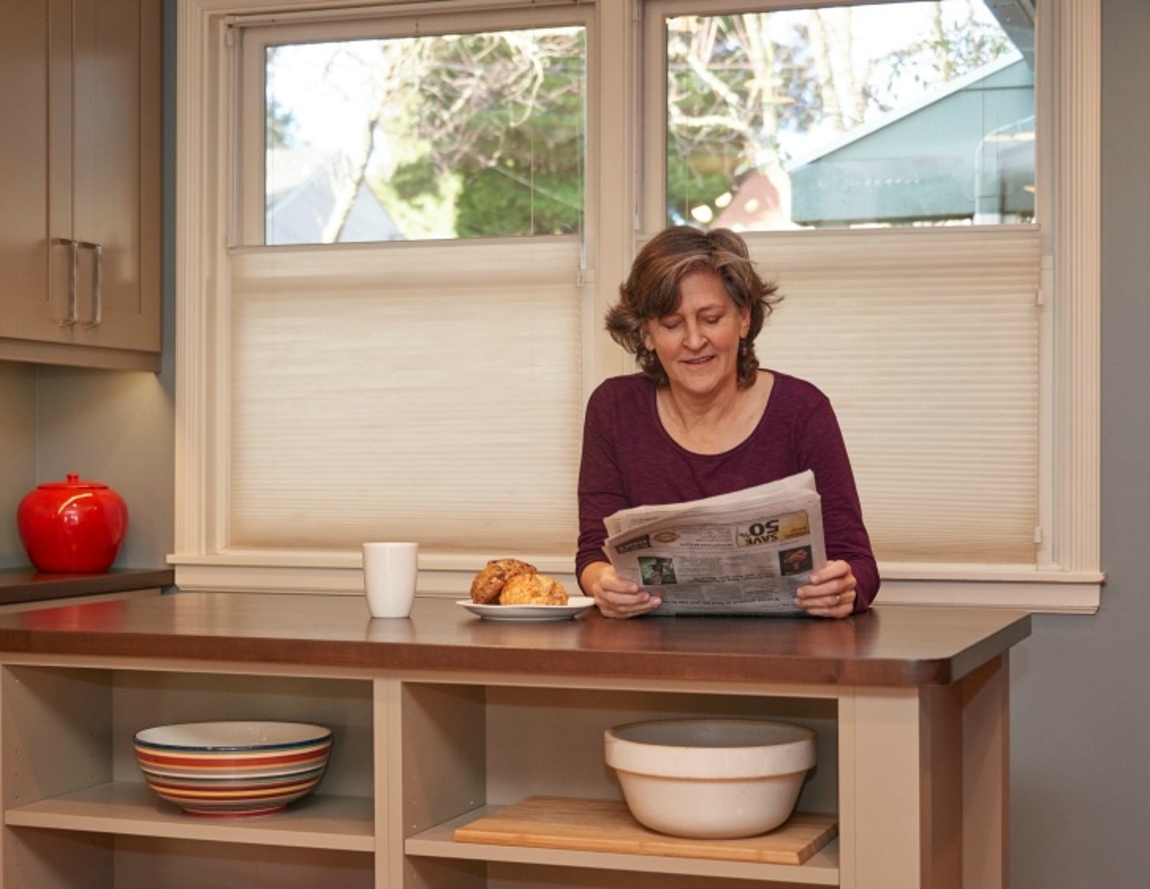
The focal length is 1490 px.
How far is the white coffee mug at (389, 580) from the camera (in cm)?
213.3
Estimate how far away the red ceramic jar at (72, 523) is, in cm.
374.0
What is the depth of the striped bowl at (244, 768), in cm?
194.0
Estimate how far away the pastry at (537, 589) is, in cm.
209.6
